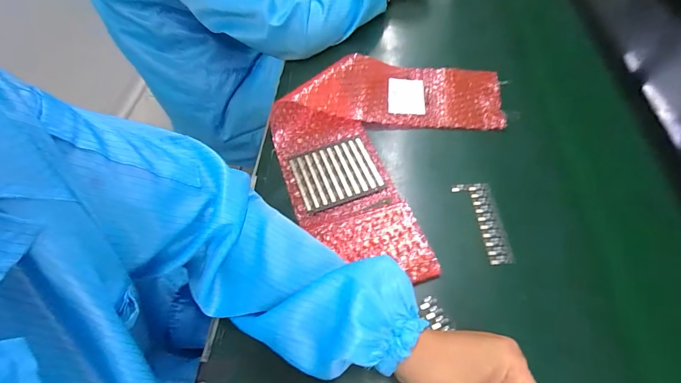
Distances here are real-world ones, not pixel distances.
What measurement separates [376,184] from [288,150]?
12.5 cm

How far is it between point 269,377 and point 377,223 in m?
0.18

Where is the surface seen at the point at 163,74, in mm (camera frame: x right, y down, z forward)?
(-341, -225, 648)

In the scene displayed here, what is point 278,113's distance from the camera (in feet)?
1.48

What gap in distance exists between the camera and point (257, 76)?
0.73 metres

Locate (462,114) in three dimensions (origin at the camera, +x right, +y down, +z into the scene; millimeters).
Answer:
(163, -104, 454)

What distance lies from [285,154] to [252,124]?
35.1cm

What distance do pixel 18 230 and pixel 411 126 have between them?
0.40 m

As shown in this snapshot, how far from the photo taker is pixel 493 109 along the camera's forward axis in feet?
1.51

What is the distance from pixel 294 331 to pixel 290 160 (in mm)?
227

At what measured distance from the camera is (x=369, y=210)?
1.243ft

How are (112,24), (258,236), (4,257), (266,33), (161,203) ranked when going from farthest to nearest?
(112,24) > (266,33) > (258,236) > (161,203) > (4,257)

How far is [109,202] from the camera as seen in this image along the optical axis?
0.23 m

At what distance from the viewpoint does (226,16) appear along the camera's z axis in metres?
0.50

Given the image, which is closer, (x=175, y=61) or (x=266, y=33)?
(x=266, y=33)

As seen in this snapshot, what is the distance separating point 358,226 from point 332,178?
7.4 cm

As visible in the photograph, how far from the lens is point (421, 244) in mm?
351

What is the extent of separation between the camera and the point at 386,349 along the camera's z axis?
0.769ft

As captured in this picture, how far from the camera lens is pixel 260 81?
73.7 cm

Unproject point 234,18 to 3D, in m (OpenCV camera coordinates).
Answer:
(-0.155, -0.253, 0.493)

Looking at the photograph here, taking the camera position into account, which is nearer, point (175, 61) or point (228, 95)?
point (175, 61)

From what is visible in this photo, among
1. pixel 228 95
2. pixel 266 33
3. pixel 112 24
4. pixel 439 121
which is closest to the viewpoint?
pixel 439 121

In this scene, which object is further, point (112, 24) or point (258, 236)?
point (112, 24)
